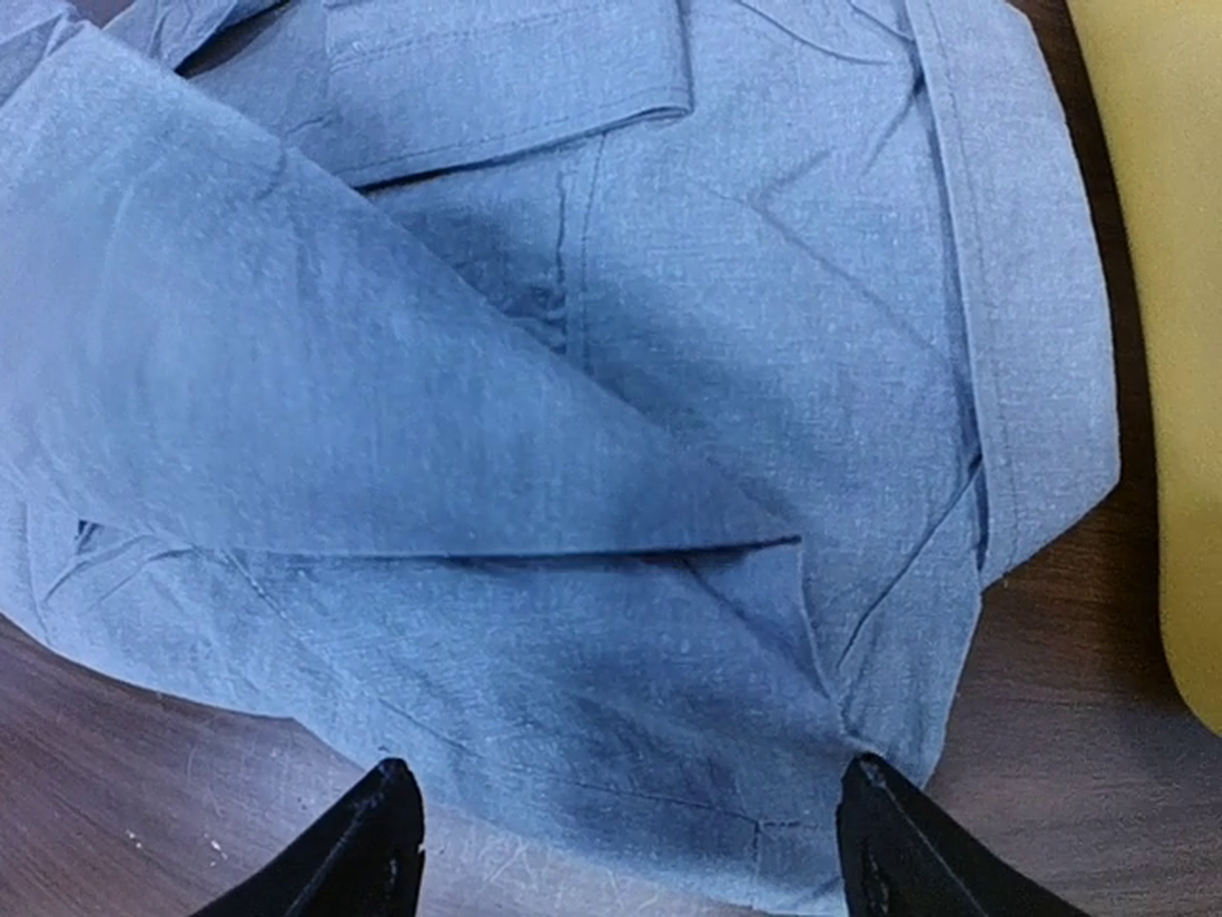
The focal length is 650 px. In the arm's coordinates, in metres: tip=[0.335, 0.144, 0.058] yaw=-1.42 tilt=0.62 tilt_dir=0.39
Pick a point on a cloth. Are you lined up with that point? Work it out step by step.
Cloth: pixel (545, 400)
Where the gripper would land, going straight down: (659, 747)
Gap right in the picture ≈ -0.019 m
Gap up in the picture ≈ 0.071 m
Picture right, in the arm's axes = (cos(yaw), sin(yaw)) = (cos(-1.42), sin(-1.42)) = (0.150, -0.989)
Picture up, in the arm's axes = (-sin(yaw), cos(yaw)) = (0.989, 0.150)
Move = gap right × picture right + gap up × picture up = -0.019 × (0.150, -0.989) + 0.071 × (0.989, 0.150) = (0.067, 0.029) m
Goal = tip + move = (0.335, 0.144) + (0.067, 0.029) = (0.402, 0.173) m
Length of the move = √(0.067² + 0.029²) = 0.073 m
Lined up (within 0.02 m)? 0.073 ≥ 0.02, so no
